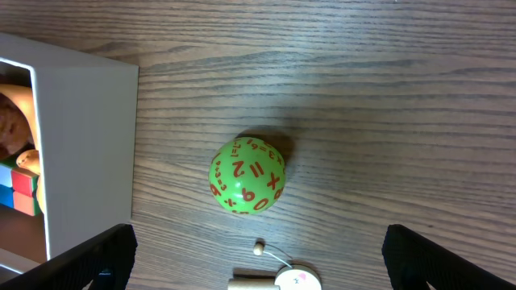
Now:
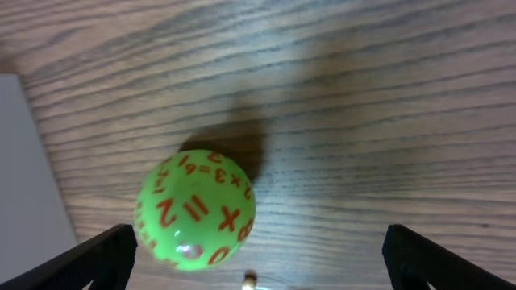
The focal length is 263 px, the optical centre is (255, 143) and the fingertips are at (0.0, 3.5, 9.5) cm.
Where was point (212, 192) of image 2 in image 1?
[267, 162]
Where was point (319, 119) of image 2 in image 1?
[335, 134]
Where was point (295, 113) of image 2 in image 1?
[320, 127]
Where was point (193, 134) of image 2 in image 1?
[248, 128]
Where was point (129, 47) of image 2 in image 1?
[222, 65]
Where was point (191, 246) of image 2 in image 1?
[249, 192]
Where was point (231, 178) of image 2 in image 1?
[277, 158]
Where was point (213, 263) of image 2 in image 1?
[256, 209]
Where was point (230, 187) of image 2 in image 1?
[276, 162]
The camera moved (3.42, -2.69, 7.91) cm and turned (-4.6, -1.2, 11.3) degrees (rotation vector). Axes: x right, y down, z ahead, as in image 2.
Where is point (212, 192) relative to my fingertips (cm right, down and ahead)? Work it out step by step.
Same point in image 1: (267, 162)
Lens distortion: small
With the camera's turn undone = (267, 162) rotated by (4.6, 1.2, -11.3) degrees = (274, 138)
Parallax in x = 274 - 212 = 62 px
Pixels from centre = 274 - 255 = 19 px
Depth = (focal length * move right - pixels from centre * move ahead) / parallax = (263 * 3.42 - 19 * 7.91) / 62 = (899.46 - 150.29) / 62 = 749.17 / 62 = 12.1 cm
Right of the camera = (x - centre x) * depth / focal length = (212 - 255) * 12.1 / 263 = -2.0 cm
Down from the camera = (y - centre y) * depth / focal length = (192 - 143) * 12.1 / 263 = 2.3 cm
Offset = (right, down, depth) - fingertips = (-2.0, 2.3, 12.1) - (0.0, 3.5, 9.5) = (-2.0, -1.2, 2.6) cm
Between the fingers? no
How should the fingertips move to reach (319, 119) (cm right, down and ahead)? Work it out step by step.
Same point in image 1: (335, 134)
Lens distortion: small
With the camera's turn undone = (335, 134) rotated by (4.6, 1.2, -11.3) degrees = (336, 96)
Parallax in y = 96 - 119 = -23 px
Pixels from centre = 96 - 143 = -47 px
Depth = (focal length * move down - pixels from centre * move ahead) / parallax = (263 * (-2.69) - (-47) * 7.91) / (-23) = (-707.47 - (-371.77)) / (-23) = -335.7 / (-23) = 14.6 cm
Right of the camera = (x - centre x) * depth / focal length = (319 - 255) * 14.6 / 263 = 3.6 cm
Down from the camera = (y - centre y) * depth / focal length = (119 - 143) * 14.6 / 263 = -1.3 cm
Offset = (right, down, depth) - fingertips = (3.6, -1.3, 14.6) - (0.0, 3.5, 9.5) = (3.6, -4.8, 5.1) cm
Between the fingers? no
